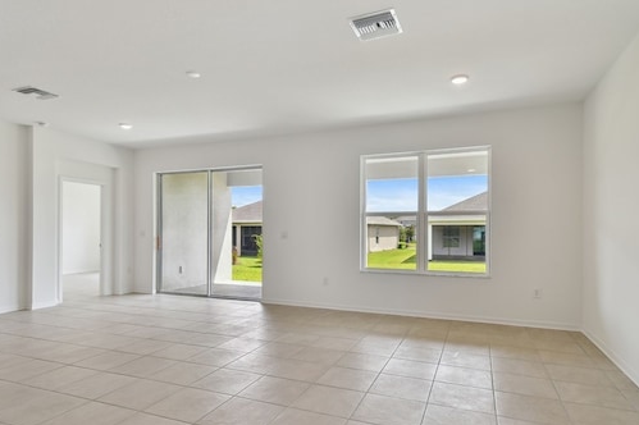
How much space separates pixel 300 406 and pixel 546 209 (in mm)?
4005

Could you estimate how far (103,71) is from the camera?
12.7ft

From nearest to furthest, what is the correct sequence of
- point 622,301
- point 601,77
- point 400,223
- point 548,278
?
point 622,301 → point 601,77 → point 548,278 → point 400,223

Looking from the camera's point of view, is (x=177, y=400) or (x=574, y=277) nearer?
(x=177, y=400)

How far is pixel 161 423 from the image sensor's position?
237 centimetres

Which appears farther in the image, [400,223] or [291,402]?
[400,223]

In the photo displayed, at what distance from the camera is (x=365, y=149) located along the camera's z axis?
588 centimetres

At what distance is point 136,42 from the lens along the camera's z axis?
10.8 feet

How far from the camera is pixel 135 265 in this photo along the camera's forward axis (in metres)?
7.62

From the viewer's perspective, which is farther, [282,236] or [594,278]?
[282,236]

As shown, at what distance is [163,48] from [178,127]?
2.74m

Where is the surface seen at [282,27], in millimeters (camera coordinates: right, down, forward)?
(-288, -1418, 3034)

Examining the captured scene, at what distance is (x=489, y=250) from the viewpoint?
5.09 meters

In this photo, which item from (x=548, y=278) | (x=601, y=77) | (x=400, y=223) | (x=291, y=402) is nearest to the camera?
(x=291, y=402)

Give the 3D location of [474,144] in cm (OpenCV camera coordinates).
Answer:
(209, -91, 524)

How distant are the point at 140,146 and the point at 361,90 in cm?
495

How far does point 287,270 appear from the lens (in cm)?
630

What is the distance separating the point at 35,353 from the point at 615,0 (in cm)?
567

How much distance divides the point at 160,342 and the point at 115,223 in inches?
163

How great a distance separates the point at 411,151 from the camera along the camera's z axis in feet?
18.4

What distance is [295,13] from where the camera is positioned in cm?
284

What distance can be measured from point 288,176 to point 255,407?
4.25 metres

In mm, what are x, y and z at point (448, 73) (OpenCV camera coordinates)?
(1288, -1378, 3912)
